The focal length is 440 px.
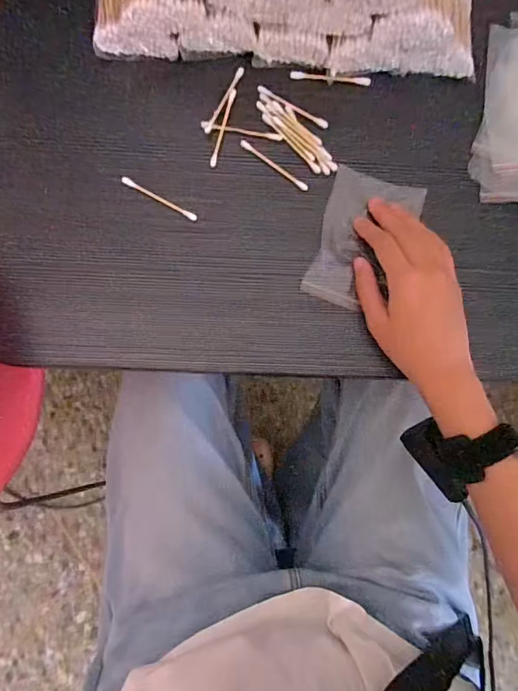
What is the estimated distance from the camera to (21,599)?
761 mm

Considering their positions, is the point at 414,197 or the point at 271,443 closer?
the point at 414,197

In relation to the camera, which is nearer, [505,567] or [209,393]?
[505,567]

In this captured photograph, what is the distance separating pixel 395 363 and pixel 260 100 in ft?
0.834

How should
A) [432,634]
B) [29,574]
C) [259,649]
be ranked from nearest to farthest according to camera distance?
1. [259,649]
2. [432,634]
3. [29,574]

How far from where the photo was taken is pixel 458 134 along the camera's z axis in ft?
1.305

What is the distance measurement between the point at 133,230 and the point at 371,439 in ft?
1.026

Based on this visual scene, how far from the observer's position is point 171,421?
17.51 inches

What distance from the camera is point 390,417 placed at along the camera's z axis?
1.488 feet

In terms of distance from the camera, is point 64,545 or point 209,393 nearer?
point 209,393

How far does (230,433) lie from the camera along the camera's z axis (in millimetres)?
473

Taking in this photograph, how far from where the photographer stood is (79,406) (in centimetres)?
83.7

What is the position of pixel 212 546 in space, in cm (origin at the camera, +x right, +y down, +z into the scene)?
(-4.4, 19.8, 41.0)

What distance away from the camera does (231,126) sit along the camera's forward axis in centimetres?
39.8

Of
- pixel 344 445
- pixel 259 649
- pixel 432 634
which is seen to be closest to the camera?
pixel 259 649

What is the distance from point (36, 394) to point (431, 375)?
0.354 metres

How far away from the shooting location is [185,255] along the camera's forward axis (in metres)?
0.405

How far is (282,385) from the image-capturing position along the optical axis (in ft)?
2.785

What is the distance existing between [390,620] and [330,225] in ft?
1.163

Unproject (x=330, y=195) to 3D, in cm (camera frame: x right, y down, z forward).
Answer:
(6.2, -12.3, 38.2)

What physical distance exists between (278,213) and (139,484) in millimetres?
294

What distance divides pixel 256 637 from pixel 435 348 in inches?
10.84

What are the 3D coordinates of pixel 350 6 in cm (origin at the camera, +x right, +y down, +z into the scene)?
(7.2, -25.6, 36.0)
